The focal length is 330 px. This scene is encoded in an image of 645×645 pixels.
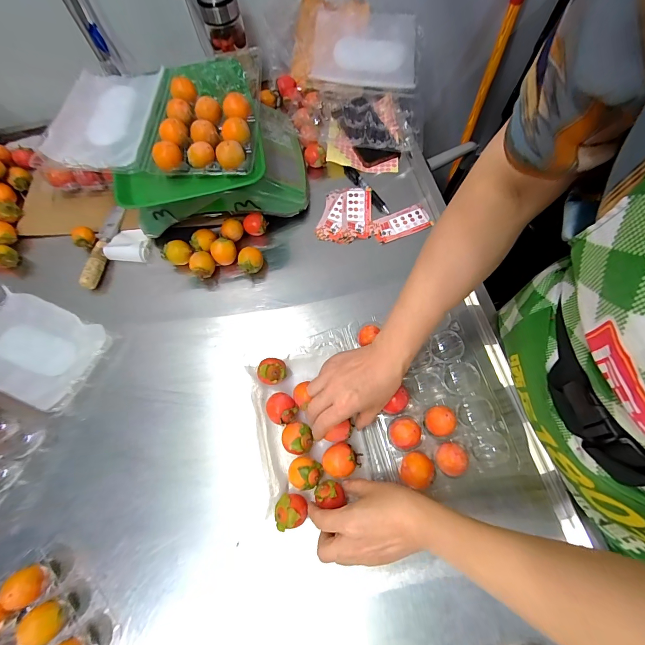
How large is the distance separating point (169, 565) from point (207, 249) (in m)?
0.432

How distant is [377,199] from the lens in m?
0.589

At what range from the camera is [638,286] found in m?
0.191

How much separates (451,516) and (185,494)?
1.072ft

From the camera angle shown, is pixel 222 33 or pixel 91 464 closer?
pixel 91 464

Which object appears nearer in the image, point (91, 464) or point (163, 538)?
point (163, 538)

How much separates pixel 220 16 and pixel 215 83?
98 millimetres

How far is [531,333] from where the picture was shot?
37.4 centimetres

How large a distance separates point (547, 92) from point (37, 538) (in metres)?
0.694

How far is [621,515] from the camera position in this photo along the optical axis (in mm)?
309

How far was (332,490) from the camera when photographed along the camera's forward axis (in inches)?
15.30

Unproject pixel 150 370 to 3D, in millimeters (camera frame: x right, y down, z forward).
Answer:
(-255, 71, 494)

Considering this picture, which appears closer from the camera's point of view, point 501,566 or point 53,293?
point 501,566

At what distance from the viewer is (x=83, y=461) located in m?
0.453

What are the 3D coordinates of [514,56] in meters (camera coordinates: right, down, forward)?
(0.452, -0.626, 0.780)

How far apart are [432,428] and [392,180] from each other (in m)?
0.482

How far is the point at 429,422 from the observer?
409mm

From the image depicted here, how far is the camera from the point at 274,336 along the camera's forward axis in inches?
62.79

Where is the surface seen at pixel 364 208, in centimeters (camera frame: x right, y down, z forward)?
(7.3, -19.7, 57.2)

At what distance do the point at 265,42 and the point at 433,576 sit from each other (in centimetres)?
86.6

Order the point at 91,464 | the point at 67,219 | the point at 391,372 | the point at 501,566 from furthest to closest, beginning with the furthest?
the point at 67,219, the point at 91,464, the point at 391,372, the point at 501,566

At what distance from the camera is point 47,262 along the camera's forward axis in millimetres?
598

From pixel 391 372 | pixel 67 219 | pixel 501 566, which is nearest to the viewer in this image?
pixel 501 566
